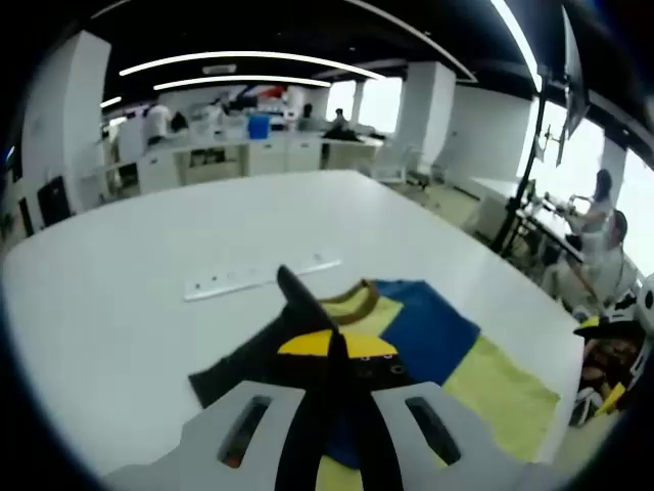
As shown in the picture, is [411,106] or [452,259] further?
[411,106]

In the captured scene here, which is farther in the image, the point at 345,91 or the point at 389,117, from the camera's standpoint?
the point at 345,91

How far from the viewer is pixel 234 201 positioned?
0.59 m

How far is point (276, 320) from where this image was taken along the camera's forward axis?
0.905ft

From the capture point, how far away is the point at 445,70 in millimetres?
2856

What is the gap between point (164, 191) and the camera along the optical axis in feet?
2.02

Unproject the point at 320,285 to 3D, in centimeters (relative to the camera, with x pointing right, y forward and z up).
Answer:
(-2.5, 34.9, -7.3)

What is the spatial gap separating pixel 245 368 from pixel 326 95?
712.8cm

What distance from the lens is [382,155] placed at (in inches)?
92.13

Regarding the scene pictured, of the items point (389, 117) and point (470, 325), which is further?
point (389, 117)

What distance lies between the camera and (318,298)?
32.6 cm

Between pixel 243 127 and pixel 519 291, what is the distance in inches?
92.62

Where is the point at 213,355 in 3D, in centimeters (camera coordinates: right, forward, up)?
(-15.2, 21.2, -14.2)

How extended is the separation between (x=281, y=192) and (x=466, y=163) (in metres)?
4.57

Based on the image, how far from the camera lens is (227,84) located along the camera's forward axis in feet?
14.69

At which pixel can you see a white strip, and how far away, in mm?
(261, 274), 353 mm

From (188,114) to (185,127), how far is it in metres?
0.89

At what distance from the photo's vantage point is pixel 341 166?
329.6 centimetres
